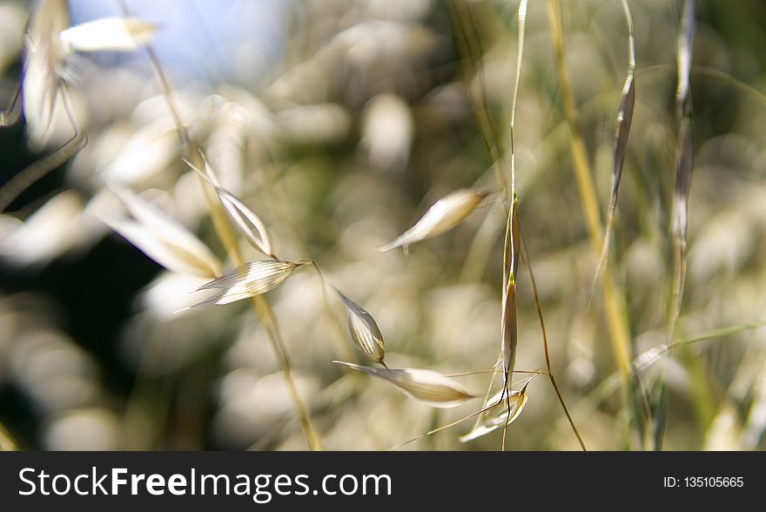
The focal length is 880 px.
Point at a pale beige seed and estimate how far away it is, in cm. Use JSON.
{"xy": [421, 385], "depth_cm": 13.4}
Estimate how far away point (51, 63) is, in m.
0.14
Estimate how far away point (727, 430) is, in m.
0.17
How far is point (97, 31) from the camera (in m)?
0.15
